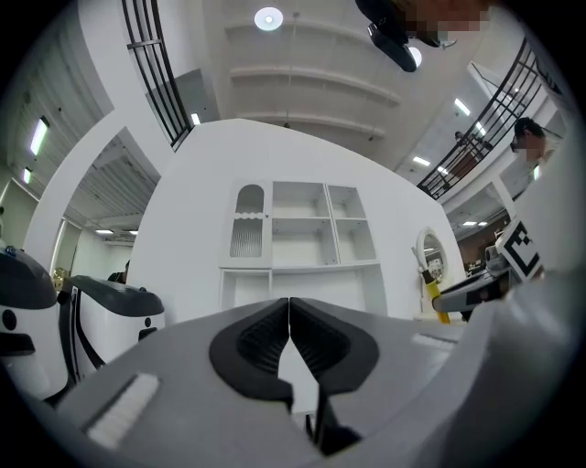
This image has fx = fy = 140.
the surface at (404, 182) depth value - 1.59 m
the surface at (199, 303) distance to camera - 0.83 m
the surface at (270, 262) depth value - 0.73 m
camera-to-surface at (382, 128) distance - 4.02 m
foreground pick, the surface at (200, 161) vs the surface at (400, 285) - the surface at (400, 285)
depth reading for the surface at (363, 133) - 4.36 m
distance between the surface at (400, 285) and the surface at (200, 161) - 2.46 m
